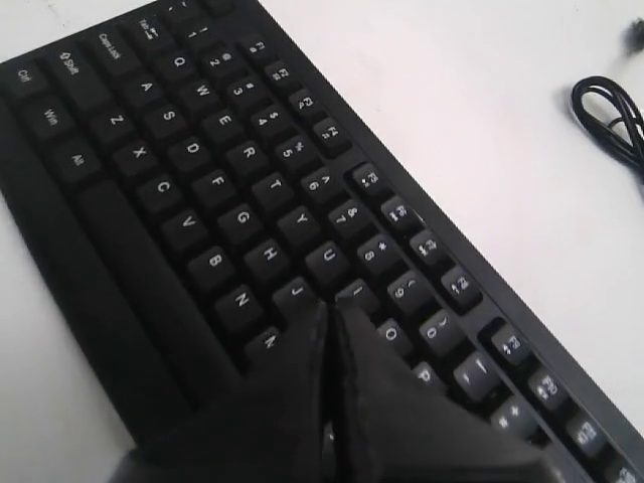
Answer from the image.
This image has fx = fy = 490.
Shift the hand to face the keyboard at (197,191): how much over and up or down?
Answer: Left 2.0in, then up 0.6in.
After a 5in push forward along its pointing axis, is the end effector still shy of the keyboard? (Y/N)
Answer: N.
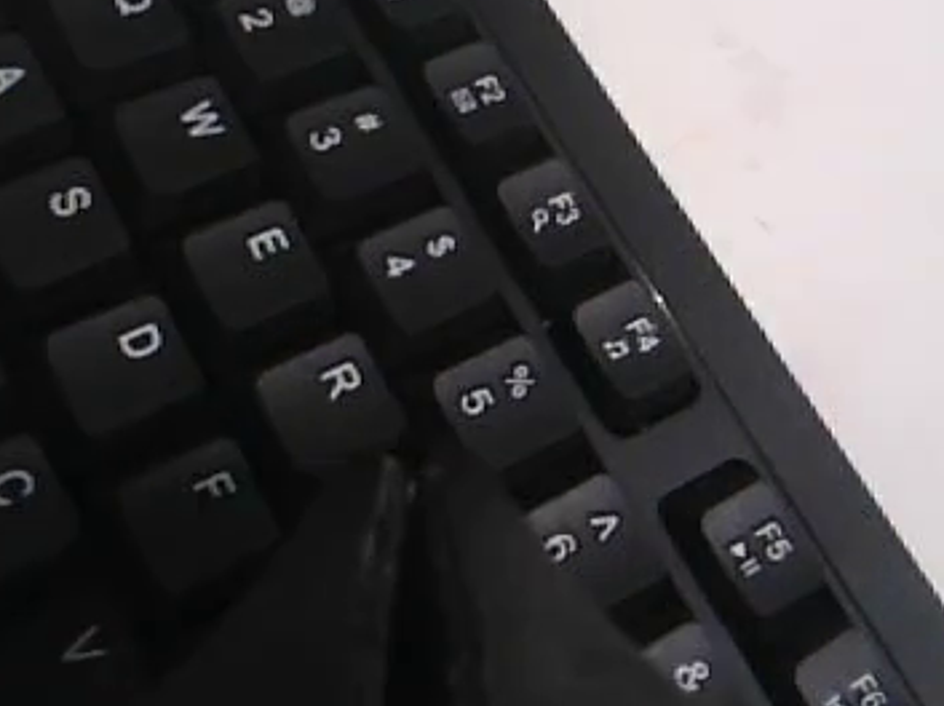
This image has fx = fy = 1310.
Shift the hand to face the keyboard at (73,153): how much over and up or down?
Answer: Left 1.6in, then up 1.1in.
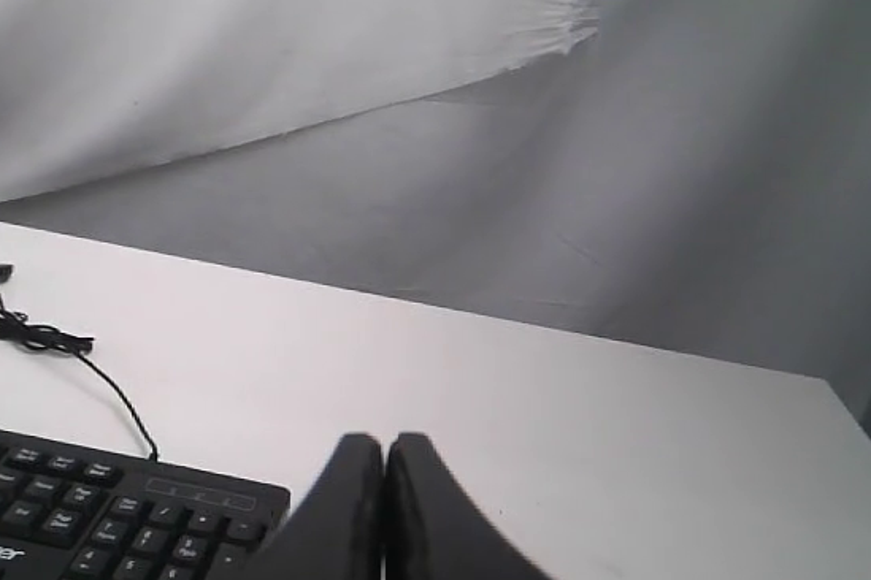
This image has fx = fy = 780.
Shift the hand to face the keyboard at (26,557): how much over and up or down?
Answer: Left 6.0in, then down 5.9in.
